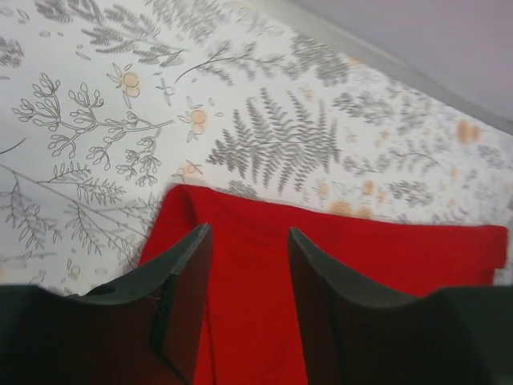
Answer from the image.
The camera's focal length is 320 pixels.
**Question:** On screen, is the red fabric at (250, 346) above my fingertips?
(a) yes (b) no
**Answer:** (b)

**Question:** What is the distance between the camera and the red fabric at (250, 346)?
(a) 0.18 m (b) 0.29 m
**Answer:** (b)

